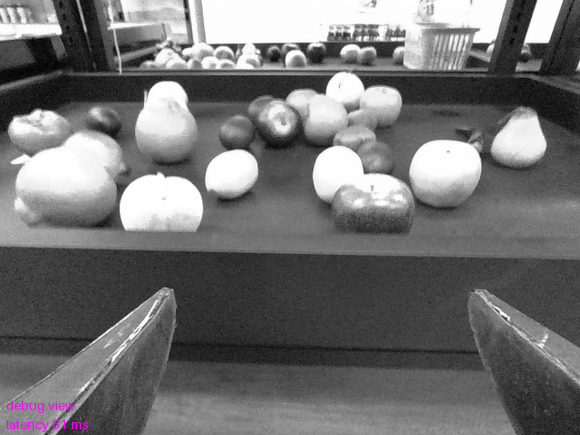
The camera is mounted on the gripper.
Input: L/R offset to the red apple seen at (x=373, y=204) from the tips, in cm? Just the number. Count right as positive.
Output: 7.2
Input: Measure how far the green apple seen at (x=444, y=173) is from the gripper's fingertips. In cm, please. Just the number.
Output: 38.3
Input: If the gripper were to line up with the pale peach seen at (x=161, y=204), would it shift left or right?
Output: left
